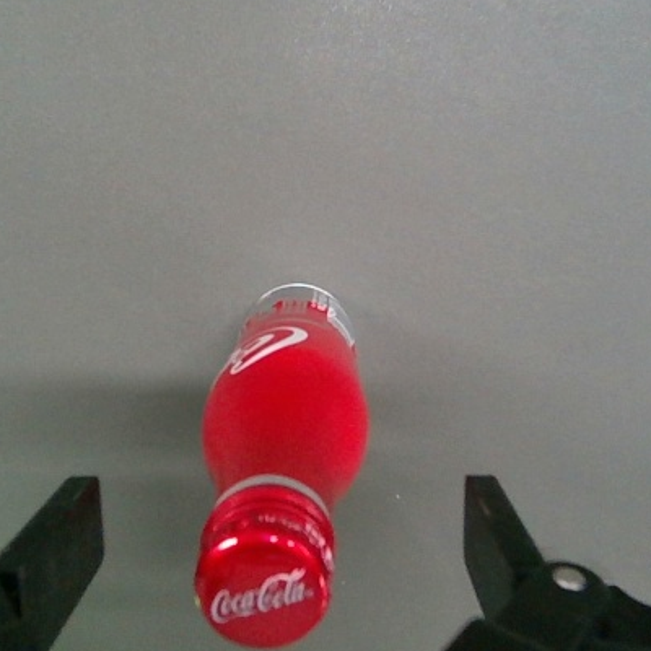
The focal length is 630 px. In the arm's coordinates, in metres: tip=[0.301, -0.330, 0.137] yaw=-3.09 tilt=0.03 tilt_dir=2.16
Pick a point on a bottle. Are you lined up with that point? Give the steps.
Bottle: pixel (283, 427)
Where the gripper would land: (275, 488)
Error right in the image ≈ 0.003 m
Error up in the image ≈ 0.017 m
Image right, in the arm's axes = (cos(yaw), sin(yaw)) = (cos(-3.09), sin(-3.09)) = (-0.999, -0.052)
Image up, in the arm's axes = (-sin(yaw), cos(yaw)) = (0.052, -0.999)
Move = error right × image right + error up × image up = 0.003 × (-0.999, -0.052) + 0.017 × (0.052, -0.999) = (-0.002, -0.017) m
New position = tip + move = (0.301, -0.330) + (-0.002, -0.017) = (0.299, -0.347) m
Length of the move = √((-0.002)² + (-0.017)²) = 0.017 m
Lined up (within 0.02 m)? 0.017 < 0.02, so yes
